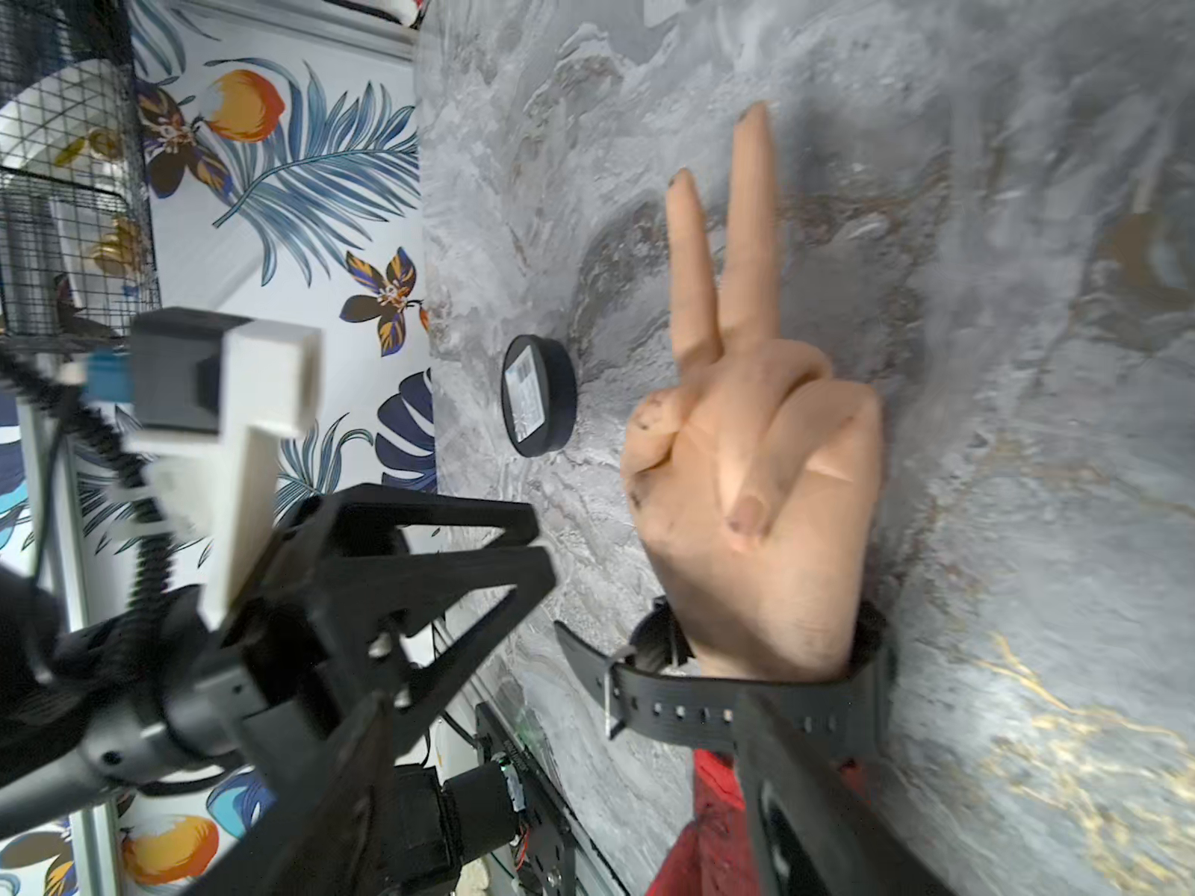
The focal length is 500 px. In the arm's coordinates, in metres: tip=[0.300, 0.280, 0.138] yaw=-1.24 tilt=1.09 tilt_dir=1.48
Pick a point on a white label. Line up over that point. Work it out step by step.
White label: pixel (523, 387)
Going straight down, the gripper lands at: (856, 619)
Offset right in the picture: about -0.253 m
Offset up in the picture: about 0.061 m
Picture right, in the arm's axes = (cos(yaw), sin(yaw)) = (cos(-1.24), sin(-1.24)) = (0.325, -0.946)
Picture up, in the arm's axes = (-sin(yaw), cos(yaw)) = (0.946, 0.325)
Move = offset right * picture right + offset up * picture up = -0.253 * (0.325, -0.946) + 0.061 * (0.946, 0.325) = (-0.025, 0.259) m
New position = tip + move = (0.300, 0.280) + (-0.025, 0.259) = (0.275, 0.539) m
Length of the move = sqrt((-0.025)^2 + 0.259^2) = 0.260 m
Lined up already (within 0.02 m)? 0.260 >= 0.02, so no
